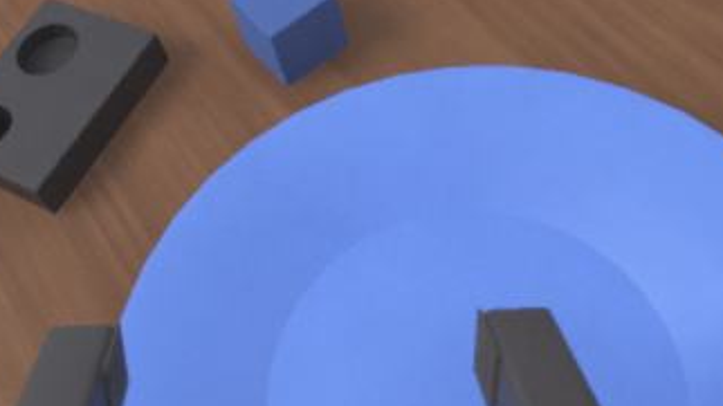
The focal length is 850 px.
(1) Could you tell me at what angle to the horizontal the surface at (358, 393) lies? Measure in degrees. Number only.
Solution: 0
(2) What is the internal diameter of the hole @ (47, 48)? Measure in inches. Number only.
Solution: 1.0
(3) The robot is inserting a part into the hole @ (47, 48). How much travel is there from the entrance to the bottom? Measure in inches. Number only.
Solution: 0.3
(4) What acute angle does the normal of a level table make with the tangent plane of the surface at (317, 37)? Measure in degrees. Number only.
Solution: 0
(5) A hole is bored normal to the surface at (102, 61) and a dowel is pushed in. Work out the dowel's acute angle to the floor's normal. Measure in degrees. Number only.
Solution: 0
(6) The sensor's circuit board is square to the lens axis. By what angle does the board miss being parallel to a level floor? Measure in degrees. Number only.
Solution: 31
